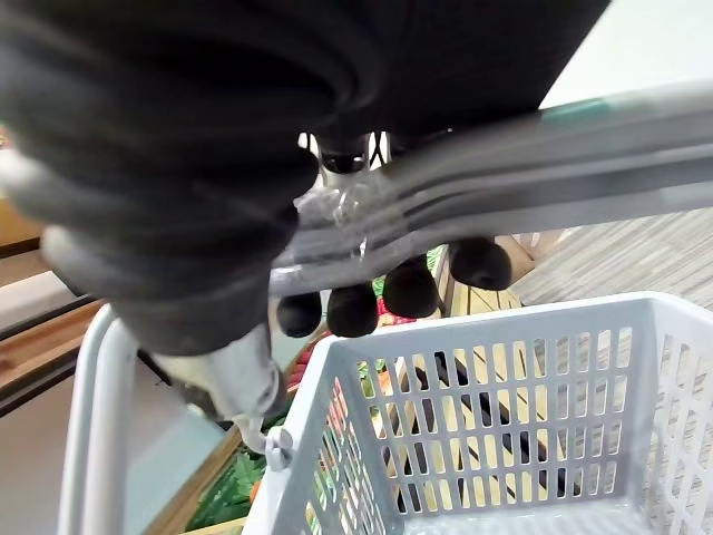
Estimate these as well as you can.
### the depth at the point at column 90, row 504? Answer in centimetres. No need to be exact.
Roughly 8 centimetres

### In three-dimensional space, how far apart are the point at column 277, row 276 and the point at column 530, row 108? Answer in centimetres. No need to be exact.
Roughly 8 centimetres

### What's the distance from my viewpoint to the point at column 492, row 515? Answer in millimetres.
Roughly 303 millimetres

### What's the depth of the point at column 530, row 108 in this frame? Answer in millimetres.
Roughly 71 millimetres

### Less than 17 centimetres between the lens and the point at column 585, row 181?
Yep

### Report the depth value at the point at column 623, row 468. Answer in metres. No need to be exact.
Roughly 0.27 metres

